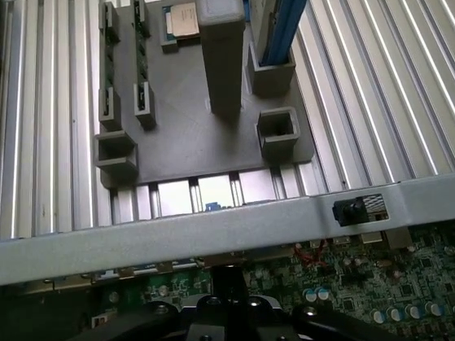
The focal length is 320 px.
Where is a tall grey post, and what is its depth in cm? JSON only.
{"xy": [222, 48], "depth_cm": 22.2}
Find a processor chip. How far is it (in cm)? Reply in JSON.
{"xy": [181, 20], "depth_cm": 34.9}
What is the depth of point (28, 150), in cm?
33.8
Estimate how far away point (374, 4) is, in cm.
35.9
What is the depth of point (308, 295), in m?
0.244
